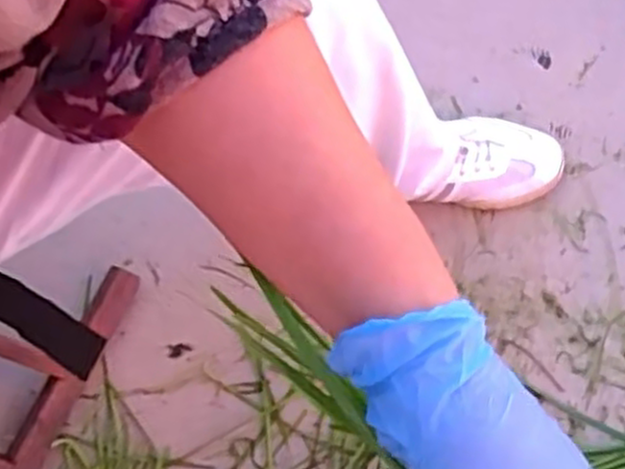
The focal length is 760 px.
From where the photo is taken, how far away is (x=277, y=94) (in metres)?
0.271

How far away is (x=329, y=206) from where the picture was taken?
261mm

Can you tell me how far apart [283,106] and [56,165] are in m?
0.188

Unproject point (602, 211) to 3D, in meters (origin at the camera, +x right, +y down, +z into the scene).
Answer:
(0.300, -0.025, 0.756)

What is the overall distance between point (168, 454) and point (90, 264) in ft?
0.774

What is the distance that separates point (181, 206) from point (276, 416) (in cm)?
24.4

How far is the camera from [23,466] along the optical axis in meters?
0.766

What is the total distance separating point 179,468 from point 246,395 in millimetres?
92

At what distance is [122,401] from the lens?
31.03 inches

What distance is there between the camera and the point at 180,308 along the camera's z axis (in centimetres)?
81.4

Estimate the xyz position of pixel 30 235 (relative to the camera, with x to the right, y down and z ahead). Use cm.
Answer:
(-15.5, 0.3, 47.3)

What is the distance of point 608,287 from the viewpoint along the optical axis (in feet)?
2.376

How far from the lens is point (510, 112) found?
2.695 ft

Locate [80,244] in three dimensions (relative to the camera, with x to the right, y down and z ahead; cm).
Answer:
(-24.2, 1.4, 88.5)

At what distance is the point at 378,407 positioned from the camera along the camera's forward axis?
26.0 cm

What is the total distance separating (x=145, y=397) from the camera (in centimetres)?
78.5

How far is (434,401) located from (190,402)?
1.852 feet
